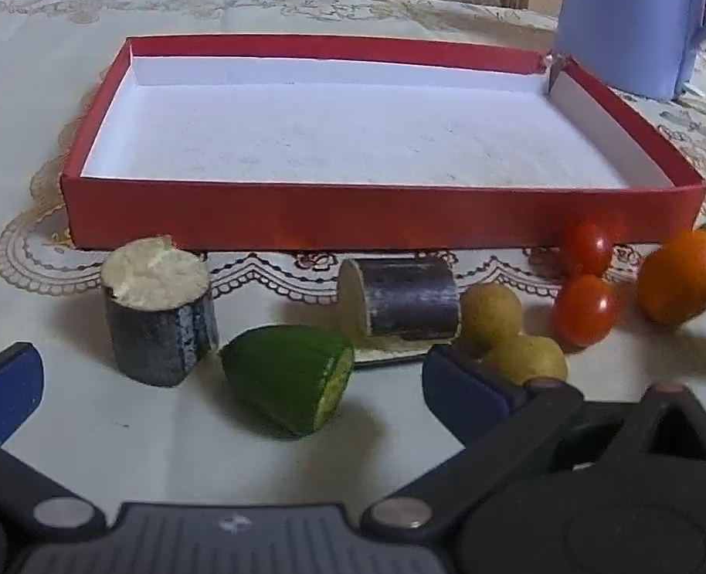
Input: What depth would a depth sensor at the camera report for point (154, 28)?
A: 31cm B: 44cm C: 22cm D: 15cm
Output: B: 44cm
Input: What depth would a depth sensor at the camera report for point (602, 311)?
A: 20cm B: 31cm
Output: A: 20cm
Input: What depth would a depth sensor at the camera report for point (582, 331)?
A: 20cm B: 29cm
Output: A: 20cm
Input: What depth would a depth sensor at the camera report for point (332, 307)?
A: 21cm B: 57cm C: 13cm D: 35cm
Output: A: 21cm
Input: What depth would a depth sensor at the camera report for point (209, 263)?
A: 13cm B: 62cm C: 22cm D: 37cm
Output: C: 22cm
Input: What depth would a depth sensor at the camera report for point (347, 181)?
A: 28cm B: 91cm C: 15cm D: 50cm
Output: A: 28cm
